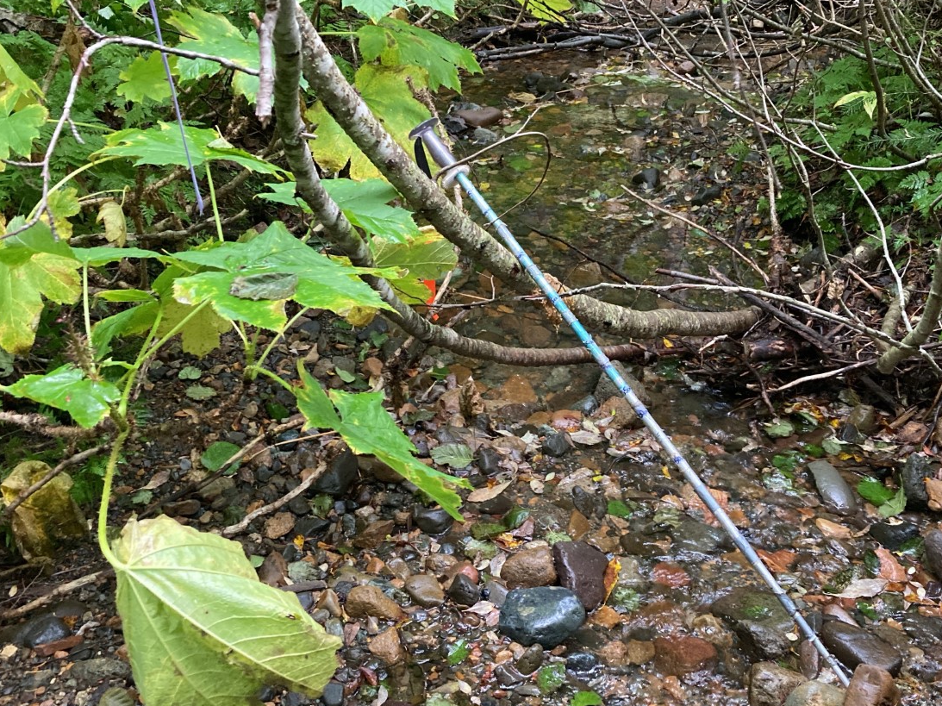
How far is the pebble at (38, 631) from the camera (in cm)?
221.3
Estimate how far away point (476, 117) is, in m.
5.500
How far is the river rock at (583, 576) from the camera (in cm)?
256.6
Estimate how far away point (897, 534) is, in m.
2.771
